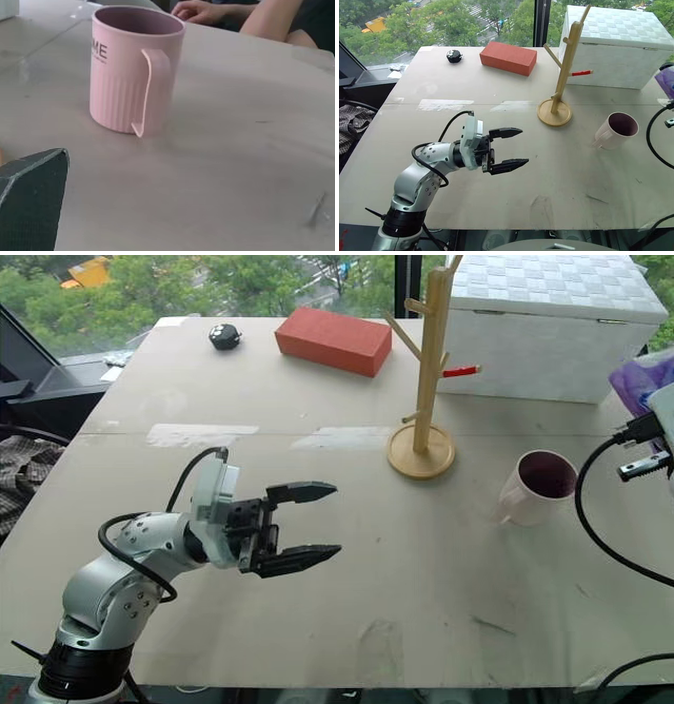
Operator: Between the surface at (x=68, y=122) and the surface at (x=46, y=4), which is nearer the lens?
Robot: The surface at (x=68, y=122)
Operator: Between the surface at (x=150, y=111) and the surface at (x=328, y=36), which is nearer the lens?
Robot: The surface at (x=150, y=111)
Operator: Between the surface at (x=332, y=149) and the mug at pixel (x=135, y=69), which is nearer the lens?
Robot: The mug at pixel (x=135, y=69)
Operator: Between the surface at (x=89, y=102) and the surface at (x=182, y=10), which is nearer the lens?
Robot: The surface at (x=89, y=102)
